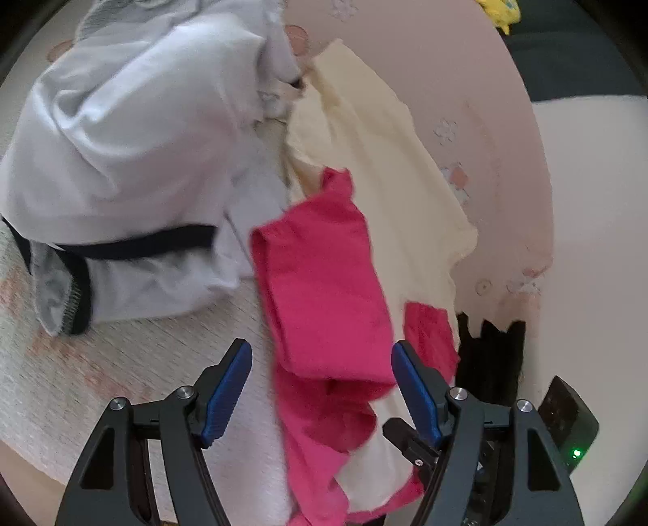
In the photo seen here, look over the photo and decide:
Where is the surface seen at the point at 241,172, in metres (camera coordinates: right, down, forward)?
(-0.059, -0.074, 0.166)

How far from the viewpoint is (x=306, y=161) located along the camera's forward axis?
212mm

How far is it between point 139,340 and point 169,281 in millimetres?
36

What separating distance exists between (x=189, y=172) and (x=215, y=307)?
0.261ft

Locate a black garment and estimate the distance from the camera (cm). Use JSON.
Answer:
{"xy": [490, 355], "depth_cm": 46.7}

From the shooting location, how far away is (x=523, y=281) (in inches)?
25.09

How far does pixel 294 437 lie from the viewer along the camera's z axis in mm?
146

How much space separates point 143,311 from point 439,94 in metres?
0.507

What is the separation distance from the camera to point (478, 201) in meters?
0.499

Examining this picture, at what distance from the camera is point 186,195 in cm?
11.2

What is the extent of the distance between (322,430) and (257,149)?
8.98 inches

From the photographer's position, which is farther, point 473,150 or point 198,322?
point 473,150

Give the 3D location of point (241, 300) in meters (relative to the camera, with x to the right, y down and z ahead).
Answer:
(-0.052, 0.018, 0.157)

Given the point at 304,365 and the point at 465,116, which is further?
the point at 465,116

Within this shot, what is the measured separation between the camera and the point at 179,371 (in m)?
0.113

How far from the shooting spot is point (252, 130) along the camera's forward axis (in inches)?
6.88

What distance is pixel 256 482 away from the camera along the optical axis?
11.9 centimetres

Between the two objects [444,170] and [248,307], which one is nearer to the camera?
[248,307]
